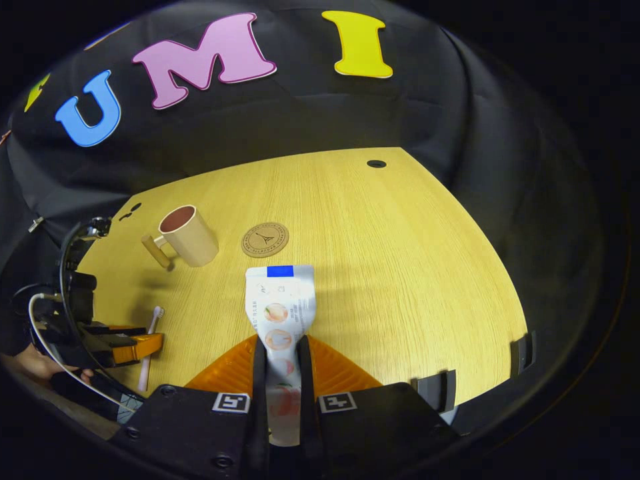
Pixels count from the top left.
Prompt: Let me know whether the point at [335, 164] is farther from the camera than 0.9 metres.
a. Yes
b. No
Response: b.

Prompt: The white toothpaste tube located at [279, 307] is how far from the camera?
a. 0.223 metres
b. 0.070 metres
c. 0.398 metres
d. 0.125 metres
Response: d.

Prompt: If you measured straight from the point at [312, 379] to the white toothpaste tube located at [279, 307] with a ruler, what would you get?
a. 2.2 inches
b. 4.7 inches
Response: a.

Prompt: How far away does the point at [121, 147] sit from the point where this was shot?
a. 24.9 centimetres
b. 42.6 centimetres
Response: b.

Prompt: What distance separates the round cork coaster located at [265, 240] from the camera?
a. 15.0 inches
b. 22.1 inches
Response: a.

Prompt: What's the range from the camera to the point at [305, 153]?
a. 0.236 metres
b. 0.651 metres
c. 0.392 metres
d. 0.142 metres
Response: b.

